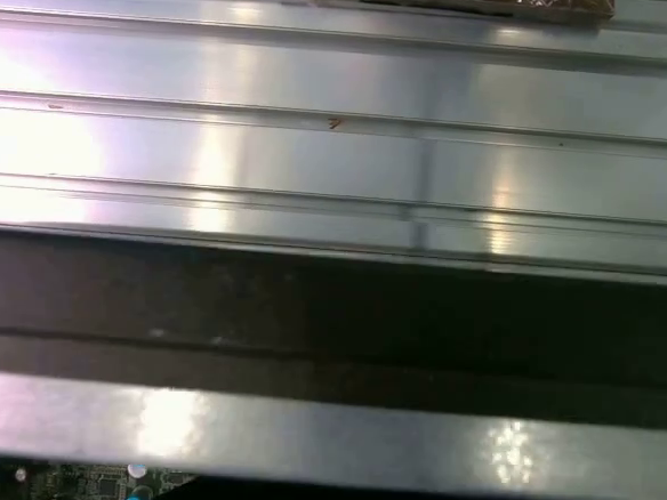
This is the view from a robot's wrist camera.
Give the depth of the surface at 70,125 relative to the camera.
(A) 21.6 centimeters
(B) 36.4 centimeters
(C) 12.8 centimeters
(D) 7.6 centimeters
(A) 21.6 centimeters
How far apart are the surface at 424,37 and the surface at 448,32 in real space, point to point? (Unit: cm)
1.2 centimeters
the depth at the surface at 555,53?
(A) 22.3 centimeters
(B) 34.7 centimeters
(A) 22.3 centimeters
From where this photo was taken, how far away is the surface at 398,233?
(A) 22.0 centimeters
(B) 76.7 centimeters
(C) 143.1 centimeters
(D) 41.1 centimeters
(A) 22.0 centimeters
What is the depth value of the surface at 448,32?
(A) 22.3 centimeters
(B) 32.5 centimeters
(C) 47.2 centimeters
(A) 22.3 centimeters
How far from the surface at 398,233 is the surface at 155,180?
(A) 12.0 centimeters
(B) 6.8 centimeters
(A) 12.0 centimeters
